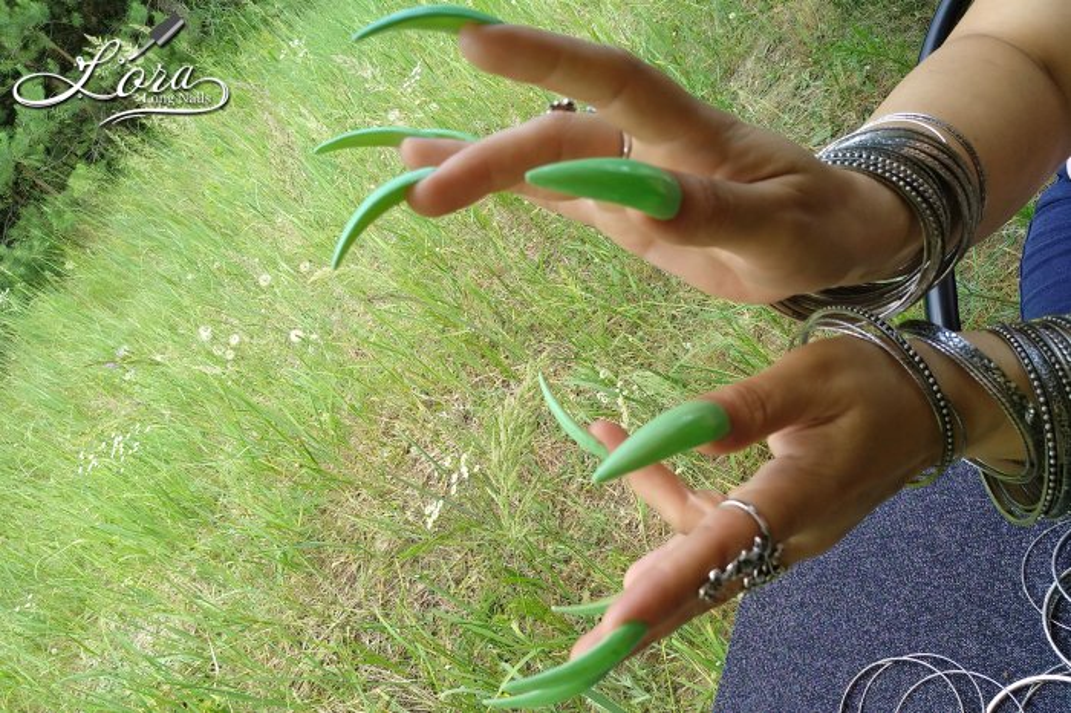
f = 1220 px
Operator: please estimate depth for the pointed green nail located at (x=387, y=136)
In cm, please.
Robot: 39.0
